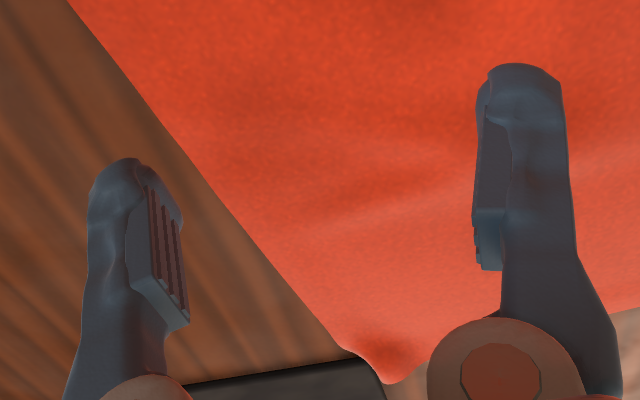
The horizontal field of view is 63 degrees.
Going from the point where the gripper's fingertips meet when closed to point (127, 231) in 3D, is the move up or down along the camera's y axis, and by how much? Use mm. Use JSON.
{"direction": "down", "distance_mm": 18}

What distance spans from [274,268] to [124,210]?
0.083 meters

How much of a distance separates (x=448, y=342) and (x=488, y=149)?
41mm

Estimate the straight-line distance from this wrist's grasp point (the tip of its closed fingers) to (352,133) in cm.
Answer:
2.6

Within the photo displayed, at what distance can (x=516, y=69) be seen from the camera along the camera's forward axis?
10.1 cm

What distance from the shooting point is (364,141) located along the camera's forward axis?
0.482ft

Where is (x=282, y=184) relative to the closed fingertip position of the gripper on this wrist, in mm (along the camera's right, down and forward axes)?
(-10, 7, 35)

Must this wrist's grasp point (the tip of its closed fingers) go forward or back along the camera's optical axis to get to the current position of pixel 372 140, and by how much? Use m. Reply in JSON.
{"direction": "forward", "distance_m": 0.024}

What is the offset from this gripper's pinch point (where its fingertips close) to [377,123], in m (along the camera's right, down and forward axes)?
(0.017, -0.009, 0.020)

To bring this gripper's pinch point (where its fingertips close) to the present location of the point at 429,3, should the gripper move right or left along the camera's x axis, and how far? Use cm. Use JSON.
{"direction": "right", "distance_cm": 2.7}

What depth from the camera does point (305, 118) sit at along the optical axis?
0.141 m

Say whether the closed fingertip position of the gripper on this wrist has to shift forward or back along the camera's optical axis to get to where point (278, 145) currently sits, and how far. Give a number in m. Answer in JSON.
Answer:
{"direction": "forward", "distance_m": 0.026}

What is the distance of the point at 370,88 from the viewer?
13.6 cm

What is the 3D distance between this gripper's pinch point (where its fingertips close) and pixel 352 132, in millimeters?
25

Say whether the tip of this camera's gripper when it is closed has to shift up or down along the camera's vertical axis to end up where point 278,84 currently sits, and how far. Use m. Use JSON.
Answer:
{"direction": "up", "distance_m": 0.018}

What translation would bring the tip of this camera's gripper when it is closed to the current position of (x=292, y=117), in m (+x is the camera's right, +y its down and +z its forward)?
(-0.007, -0.011, 0.019)

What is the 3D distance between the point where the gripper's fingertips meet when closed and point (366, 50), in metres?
0.029

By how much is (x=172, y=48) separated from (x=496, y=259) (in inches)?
3.56

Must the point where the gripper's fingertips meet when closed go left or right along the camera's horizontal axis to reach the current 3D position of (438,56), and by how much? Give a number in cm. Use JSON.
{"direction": "right", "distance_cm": 3.1}

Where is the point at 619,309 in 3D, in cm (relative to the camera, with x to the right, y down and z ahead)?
(11.7, 4.3, 20.2)
